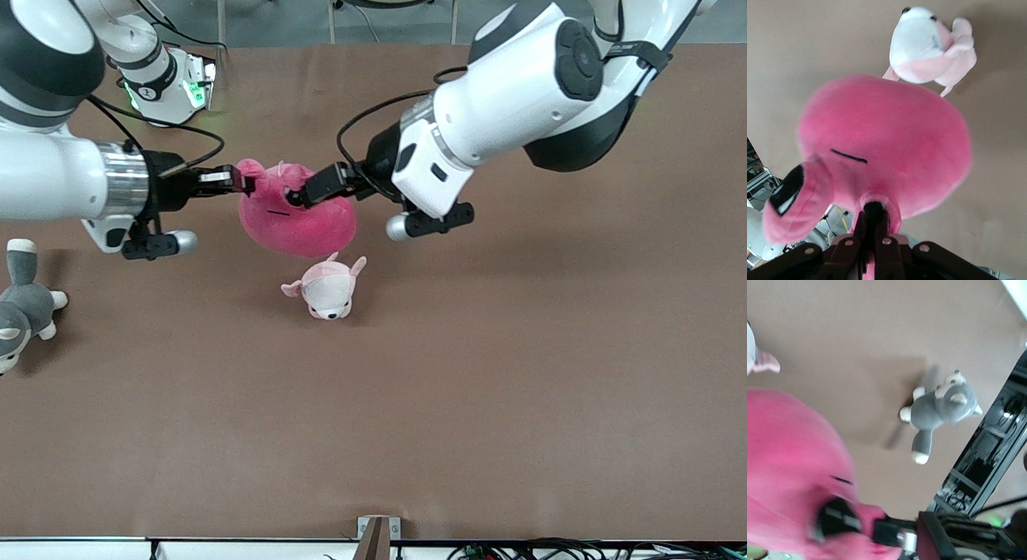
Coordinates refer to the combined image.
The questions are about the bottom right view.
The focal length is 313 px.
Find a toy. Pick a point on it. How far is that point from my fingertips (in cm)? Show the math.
Where the fingertips would meet: at (825, 529), depth ≈ 16.4 cm
Toy: at (753, 464), depth ≈ 28.1 cm
Ahead = object depth − fingertip depth = 28.1 − 16.4 = 11.7 cm
Right of the fingertips ≈ -7.2 cm
Down from the fingertips ≈ -1.4 cm
Straight-line distance = √(ahead² + right² + down²) = √(11.7² + (-7.2)² + (-1.4)²) = 13.8 cm
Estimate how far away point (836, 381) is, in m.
0.710
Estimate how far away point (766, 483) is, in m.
0.278
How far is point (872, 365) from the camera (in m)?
0.756
